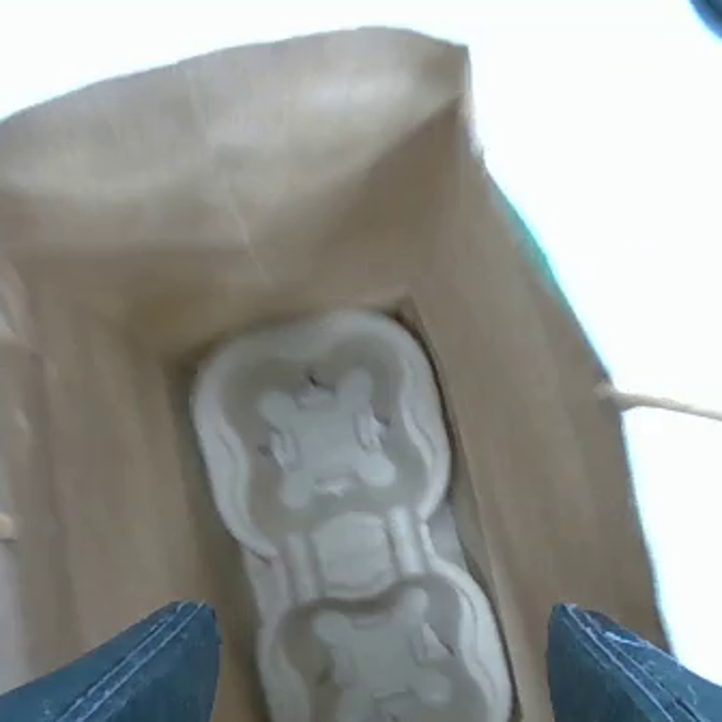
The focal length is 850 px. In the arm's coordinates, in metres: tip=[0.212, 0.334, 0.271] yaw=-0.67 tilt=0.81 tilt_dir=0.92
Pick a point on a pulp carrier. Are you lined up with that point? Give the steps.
Pulp carrier: pixel (344, 544)
Spot straight below the gripper: (385, 475)
Gap right in the image ≈ -0.019 m
Gap up in the image ≈ -0.031 m
Image right, in the arm's axes = (cos(yaw), sin(yaw)) = (cos(-0.67), sin(-0.67)) = (0.784, -0.621)
Image up, in the arm's axes = (-sin(yaw), cos(yaw)) = (0.621, 0.784)
Move = gap right * image right + gap up * image up = -0.019 * (0.784, -0.621) + (-0.031) * (0.621, 0.784) = (-0.034, -0.013) m
Goal = tip + move = (0.212, 0.334) + (-0.034, -0.013) = (0.178, 0.321) m
Distance to move = sqrt((-0.034)^2 + (-0.013)^2) = 0.036 m
Lined up (within 0.02 m)? 0.036 >= 0.02, so no
